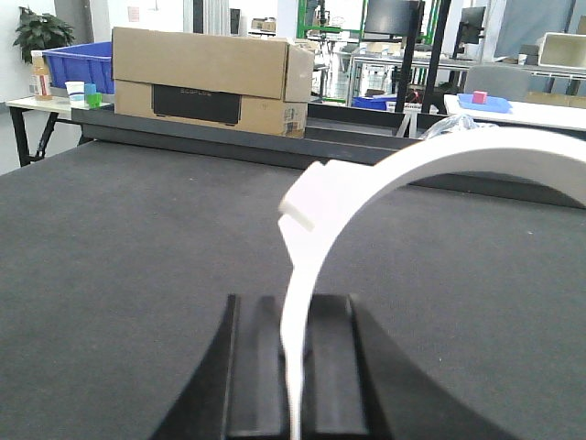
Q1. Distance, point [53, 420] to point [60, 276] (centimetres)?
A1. Approx. 25.7cm

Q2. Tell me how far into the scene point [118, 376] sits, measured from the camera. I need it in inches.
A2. Approx. 18.8in

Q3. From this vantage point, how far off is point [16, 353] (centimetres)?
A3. Approx. 49.9cm

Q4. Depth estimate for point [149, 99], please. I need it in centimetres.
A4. Approx. 116.9cm

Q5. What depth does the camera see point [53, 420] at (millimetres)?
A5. Approx. 425mm

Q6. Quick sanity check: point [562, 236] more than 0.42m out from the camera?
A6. Yes

